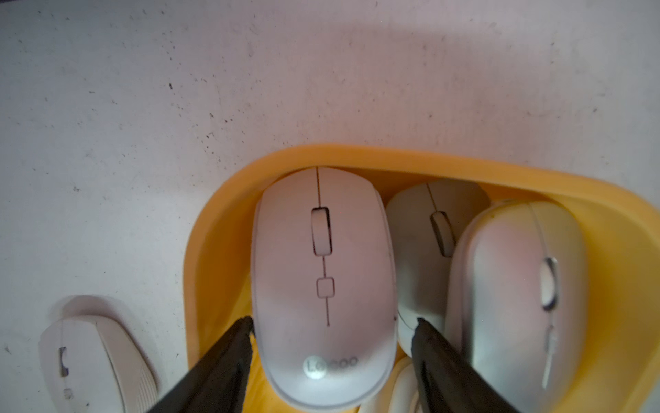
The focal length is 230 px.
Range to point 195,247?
7.4 cm

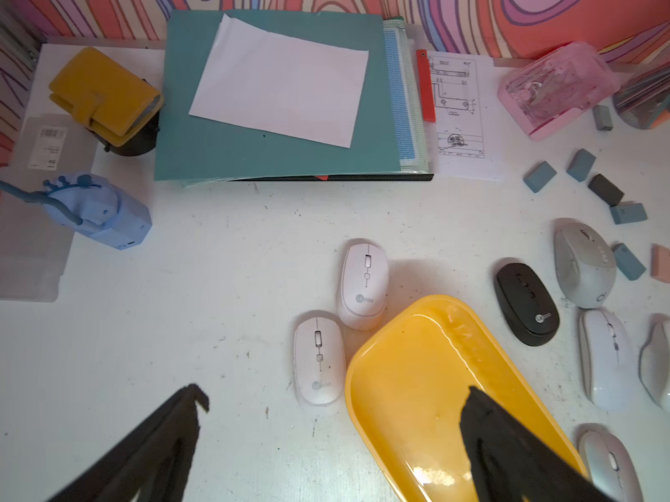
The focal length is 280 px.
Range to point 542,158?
43.8 cm

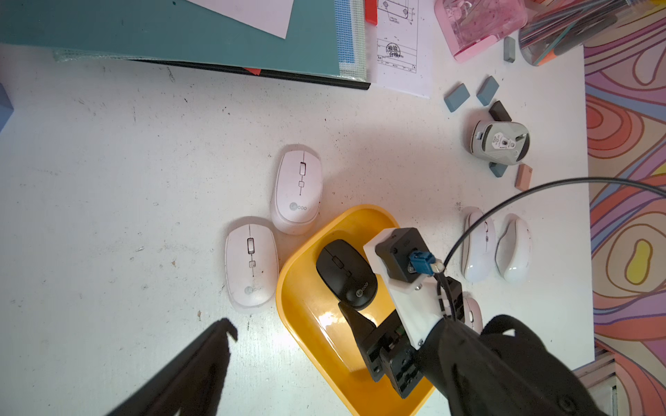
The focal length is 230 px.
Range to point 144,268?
25.3 cm

